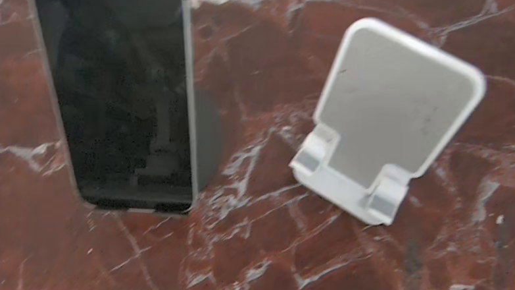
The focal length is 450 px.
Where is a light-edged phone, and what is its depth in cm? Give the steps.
Pixel: (108, 57)
Edges: (47, 60), (191, 51)
Span in pixels = sqrt((191 - 47)^2 + (60 - 51)^2) = 144 px
True span: about 7.0 cm
Depth = focal length * true span / span in pixels = 450 * 7.0 / 144 = 21.9 cm
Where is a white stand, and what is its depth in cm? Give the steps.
Pixel: (394, 116)
Edges: (320, 94), (438, 154)
Span in pixels = sqrt((438 - 320)^2 + (154 - 94)^2) = 132 px
True span: about 6.7 cm
Depth = focal length * true span / span in pixels = 450 * 6.7 / 132 = 22.8 cm
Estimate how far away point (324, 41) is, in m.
0.319
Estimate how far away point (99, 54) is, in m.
0.209
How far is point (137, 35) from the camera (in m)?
0.202
